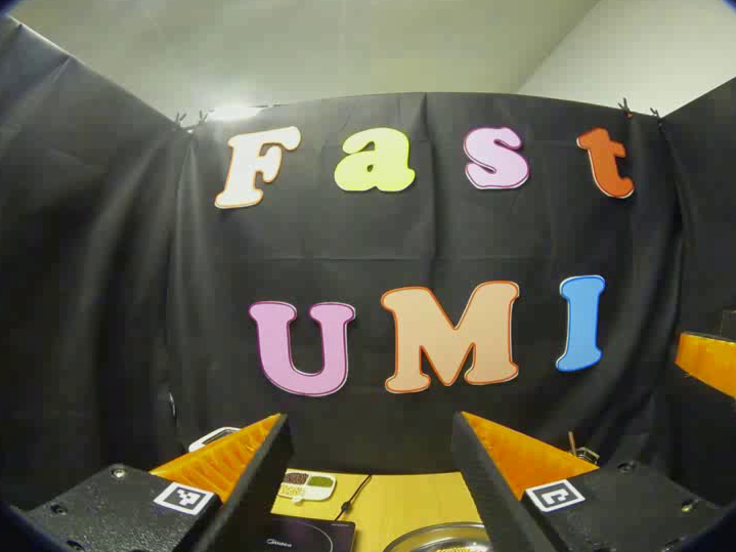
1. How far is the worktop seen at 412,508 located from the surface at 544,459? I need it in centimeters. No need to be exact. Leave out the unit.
75
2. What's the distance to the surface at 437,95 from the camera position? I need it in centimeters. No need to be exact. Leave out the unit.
85
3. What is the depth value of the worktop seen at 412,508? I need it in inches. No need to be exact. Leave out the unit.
23
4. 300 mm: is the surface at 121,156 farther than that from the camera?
yes
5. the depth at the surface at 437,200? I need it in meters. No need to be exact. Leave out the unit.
0.80
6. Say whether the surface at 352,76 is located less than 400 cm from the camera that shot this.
yes
